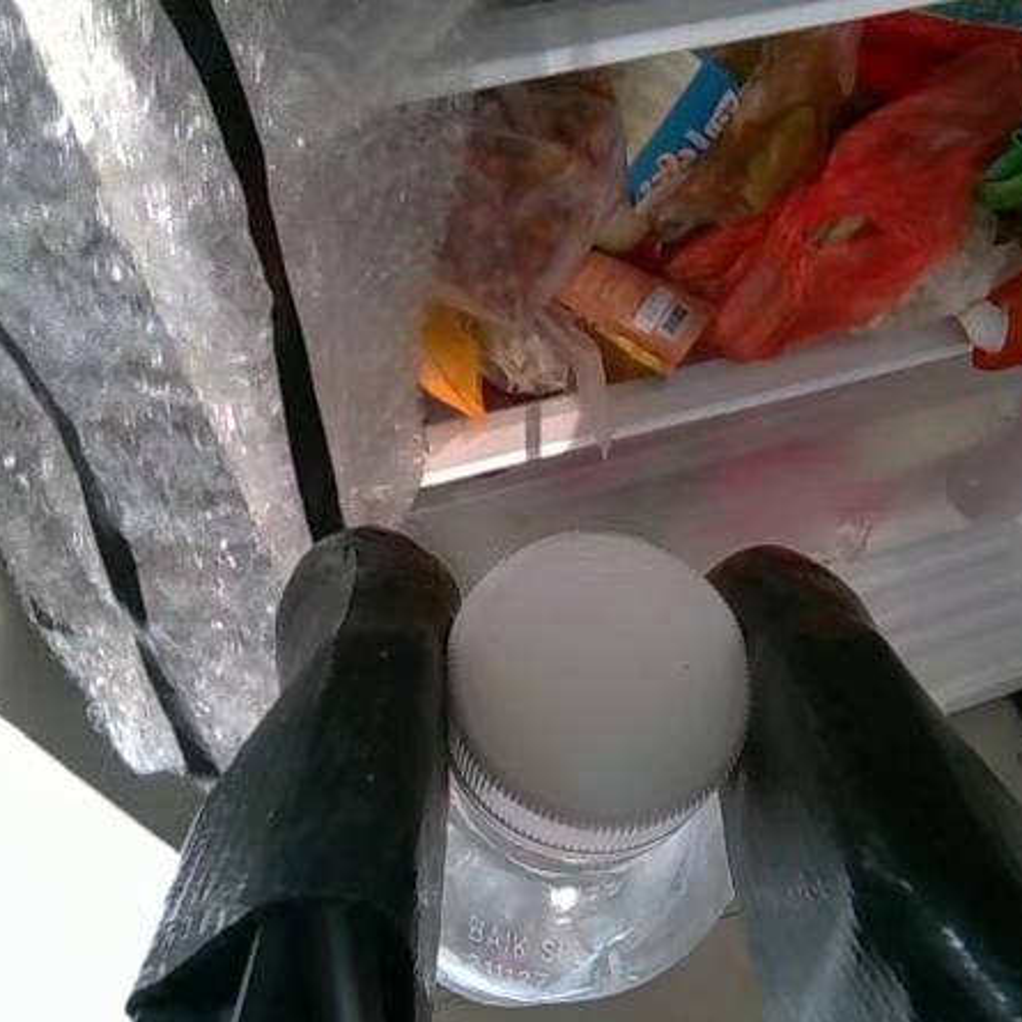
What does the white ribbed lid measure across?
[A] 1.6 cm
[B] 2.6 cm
B
